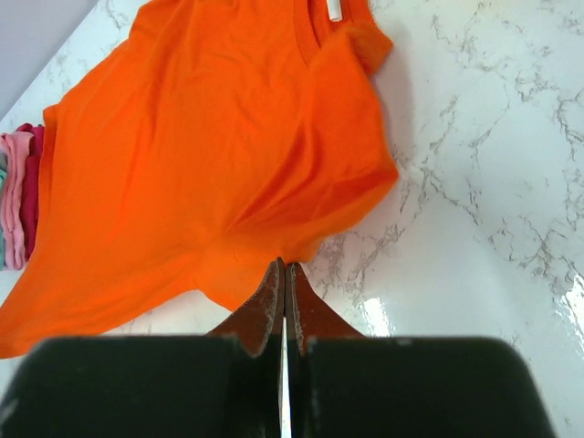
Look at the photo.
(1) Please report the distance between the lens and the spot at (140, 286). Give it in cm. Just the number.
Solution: 40.2
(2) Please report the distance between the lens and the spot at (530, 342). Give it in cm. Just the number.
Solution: 21.6
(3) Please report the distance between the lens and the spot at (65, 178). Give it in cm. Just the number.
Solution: 55.3
